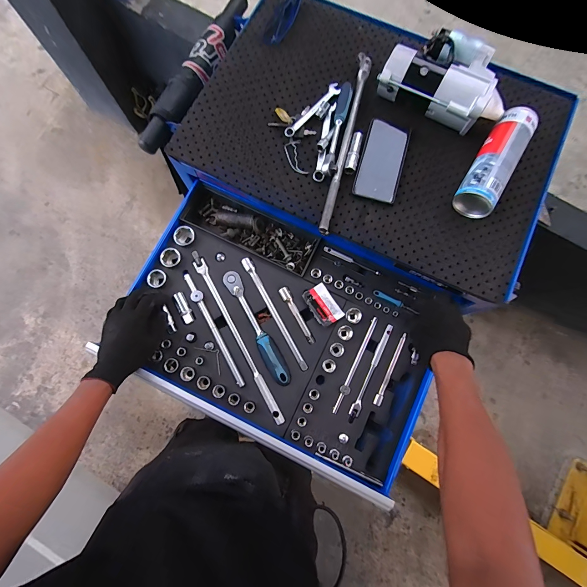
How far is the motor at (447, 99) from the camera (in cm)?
56.8
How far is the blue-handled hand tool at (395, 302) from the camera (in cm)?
60.9
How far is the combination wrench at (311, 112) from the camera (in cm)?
60.4
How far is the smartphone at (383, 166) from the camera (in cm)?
58.1
